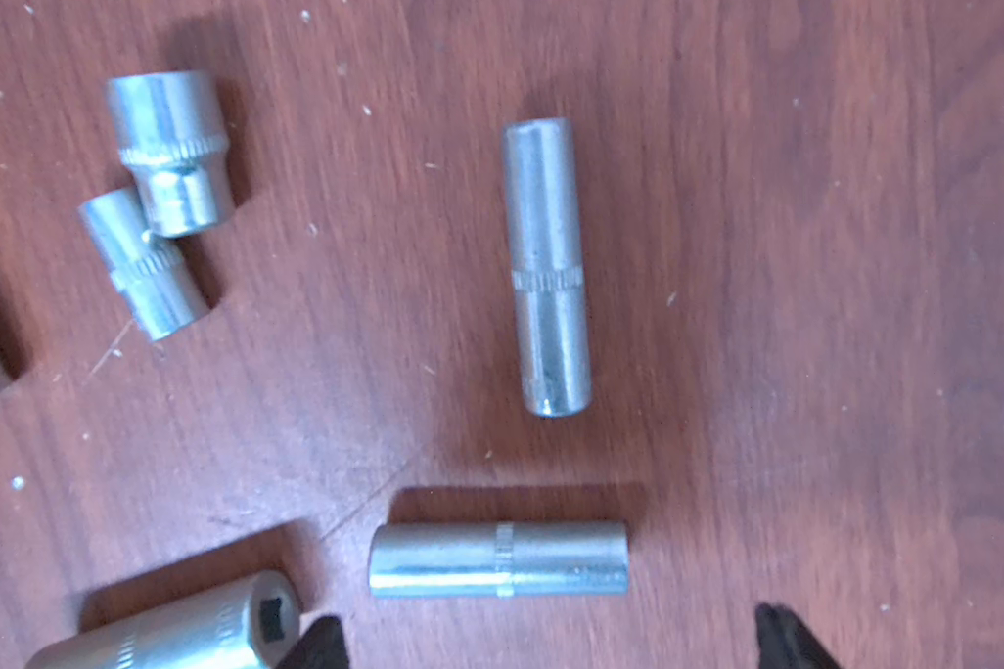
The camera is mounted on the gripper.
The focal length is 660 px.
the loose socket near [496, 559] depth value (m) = 0.115
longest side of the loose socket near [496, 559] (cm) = 4.6
